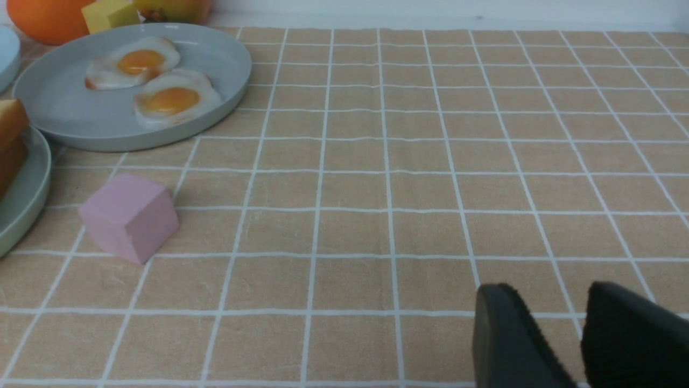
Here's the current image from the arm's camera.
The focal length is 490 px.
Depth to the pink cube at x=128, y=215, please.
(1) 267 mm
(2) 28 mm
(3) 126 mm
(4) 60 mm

(1) 267 mm

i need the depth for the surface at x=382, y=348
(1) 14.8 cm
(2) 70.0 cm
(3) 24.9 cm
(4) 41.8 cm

(3) 24.9 cm

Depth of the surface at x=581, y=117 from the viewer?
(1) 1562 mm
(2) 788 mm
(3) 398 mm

(3) 398 mm

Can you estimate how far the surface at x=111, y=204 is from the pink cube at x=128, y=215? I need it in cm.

1.5 cm

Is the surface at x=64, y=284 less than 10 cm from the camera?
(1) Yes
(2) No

(2) No

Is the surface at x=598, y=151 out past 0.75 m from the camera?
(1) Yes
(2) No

(2) No

